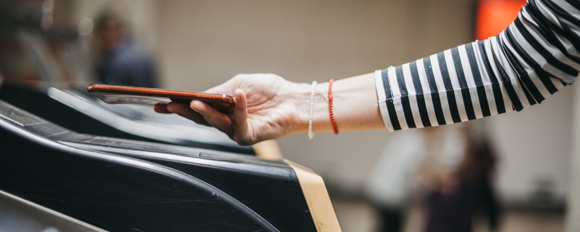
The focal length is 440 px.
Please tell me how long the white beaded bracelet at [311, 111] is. 6.2 cm end to end.
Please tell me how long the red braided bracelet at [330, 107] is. 5.7 cm end to end.
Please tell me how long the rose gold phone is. 12.1 cm end to end.
